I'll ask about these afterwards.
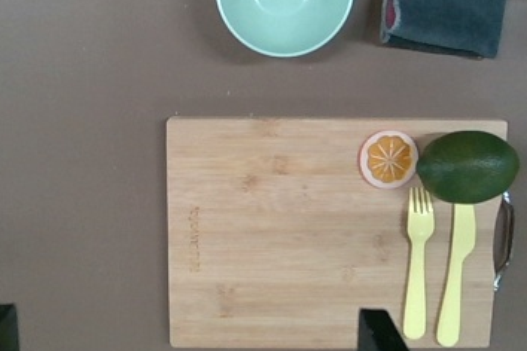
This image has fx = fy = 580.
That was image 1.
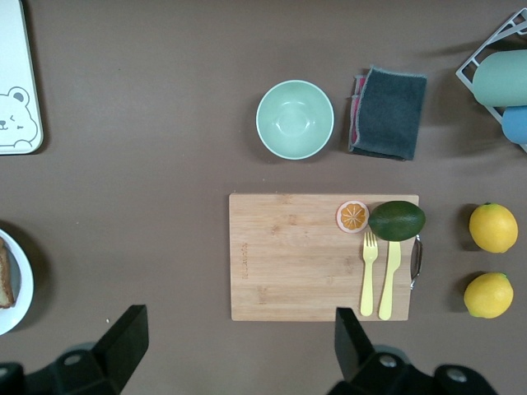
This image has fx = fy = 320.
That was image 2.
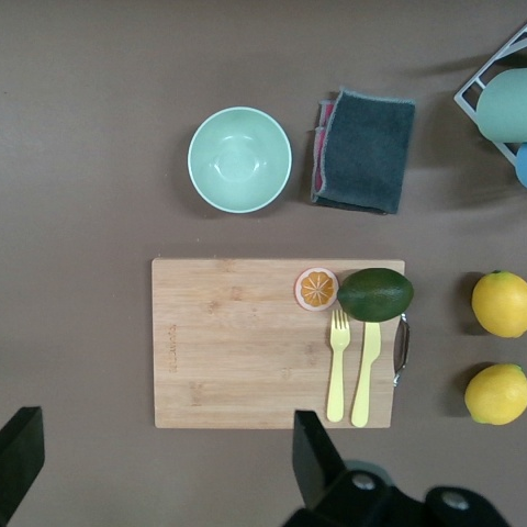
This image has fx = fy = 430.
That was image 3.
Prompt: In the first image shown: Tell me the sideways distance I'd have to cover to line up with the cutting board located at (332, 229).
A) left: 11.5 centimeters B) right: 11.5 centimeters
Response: B

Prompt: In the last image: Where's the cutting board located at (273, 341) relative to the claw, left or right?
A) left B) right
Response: B

